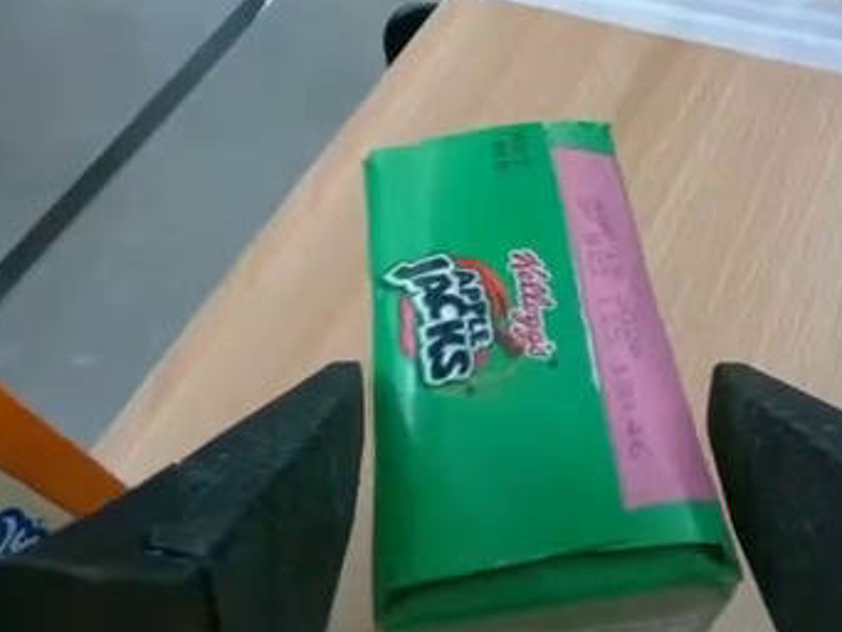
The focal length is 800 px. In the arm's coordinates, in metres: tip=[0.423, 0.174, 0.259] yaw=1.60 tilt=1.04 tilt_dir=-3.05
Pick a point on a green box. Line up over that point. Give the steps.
Green box: pixel (554, 569)
Where the gripper would land: (540, 396)
Offset right in the image ≈ 0.000 m
Offset up in the image ≈ -0.026 m
Image right, in the arm's axes = (cos(yaw), sin(yaw)) = (cos(1.60), sin(1.60)) = (-0.029, 1.000)
Image up, in the arm's axes = (-sin(yaw), cos(yaw)) = (-1.000, -0.029)
Move = offset right * image right + offset up * image up = 0.000 * (-0.029, 1.000) + (-0.026) * (-1.000, -0.029) = (0.026, 0.001) m
New position = tip + move = (0.423, 0.174) + (0.026, 0.001) = (0.449, 0.175) m
Length of the move = sqrt(0.026^2 + 0.001^2) = 0.026 m
Lined up already (within 0.02 m)? 0.026 >= 0.02, so no
